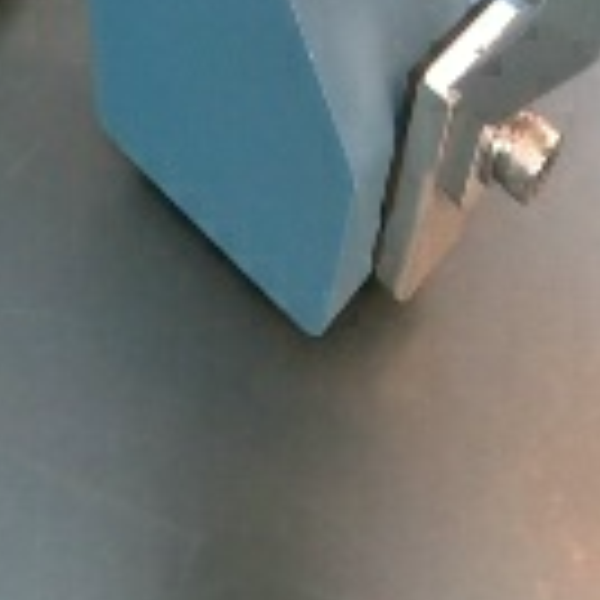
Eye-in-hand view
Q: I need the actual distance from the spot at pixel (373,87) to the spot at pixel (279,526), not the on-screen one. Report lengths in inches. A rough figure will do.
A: 2
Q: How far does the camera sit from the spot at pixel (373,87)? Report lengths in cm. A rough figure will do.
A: 12
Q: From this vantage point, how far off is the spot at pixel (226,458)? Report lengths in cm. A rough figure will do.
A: 13
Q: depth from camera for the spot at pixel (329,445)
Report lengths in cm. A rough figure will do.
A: 13
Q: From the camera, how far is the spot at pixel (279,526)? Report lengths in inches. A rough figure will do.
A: 5
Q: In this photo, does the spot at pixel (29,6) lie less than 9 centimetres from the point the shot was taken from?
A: No.
